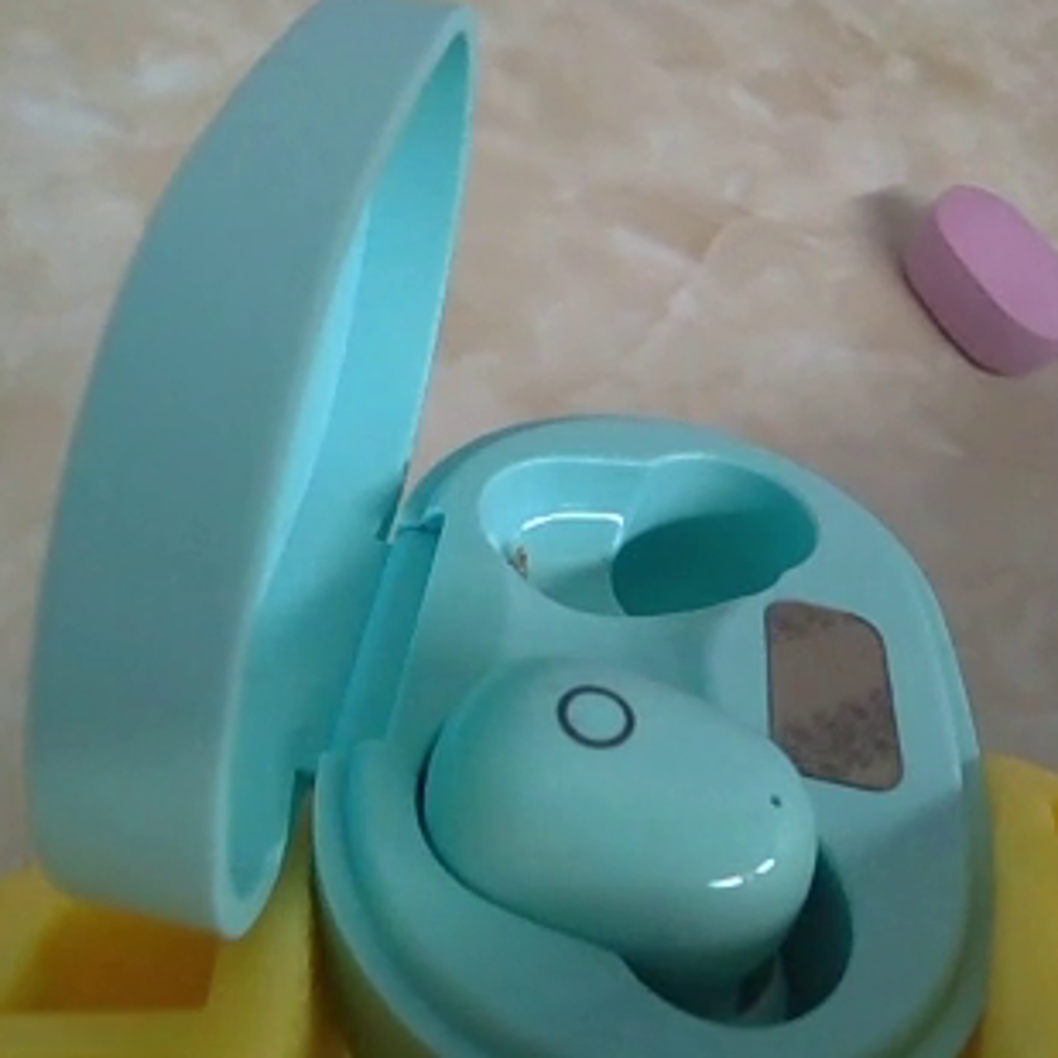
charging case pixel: (258, 446)
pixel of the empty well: (665, 539)
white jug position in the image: Can't see any white jug
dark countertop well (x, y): Not visible
